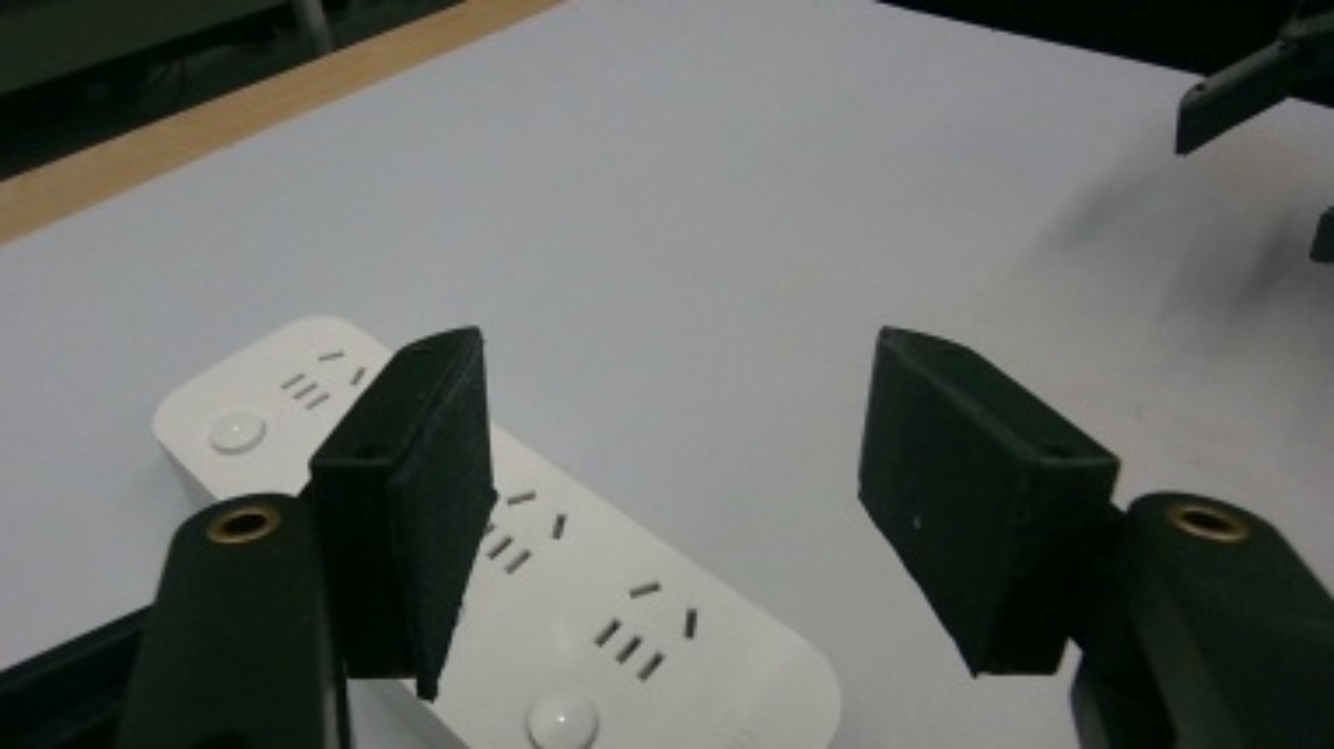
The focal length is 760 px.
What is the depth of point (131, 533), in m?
0.231
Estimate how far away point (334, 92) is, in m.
0.475
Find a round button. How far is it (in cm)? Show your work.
Position in the image: (561, 712)
Opposite edges: (530, 724), (596, 724)
Apparent size = 596 − 530 = 66 px
Physical size ≈ 1.4 cm
Distance = focal length × physical size / apparent size = 760 × 1.4 / 66 = 16.1 cm
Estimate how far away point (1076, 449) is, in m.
0.076
